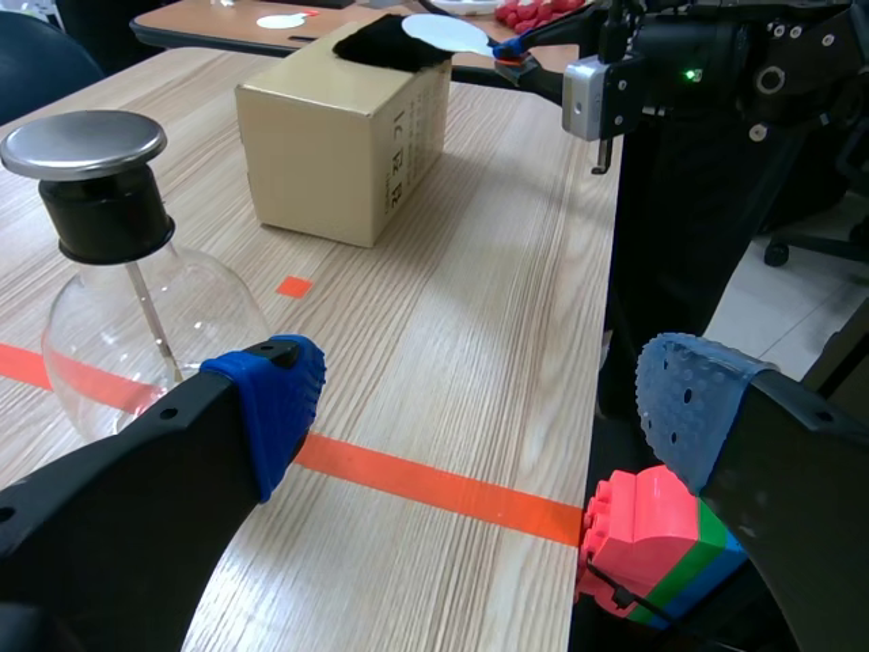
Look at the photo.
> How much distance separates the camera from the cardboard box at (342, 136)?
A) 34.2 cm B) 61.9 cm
A) 34.2 cm
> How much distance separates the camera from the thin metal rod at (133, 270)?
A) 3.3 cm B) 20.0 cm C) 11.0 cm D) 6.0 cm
B) 20.0 cm
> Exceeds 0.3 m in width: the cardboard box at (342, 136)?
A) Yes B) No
B) No
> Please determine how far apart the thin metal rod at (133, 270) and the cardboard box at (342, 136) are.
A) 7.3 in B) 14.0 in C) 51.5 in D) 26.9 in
A) 7.3 in
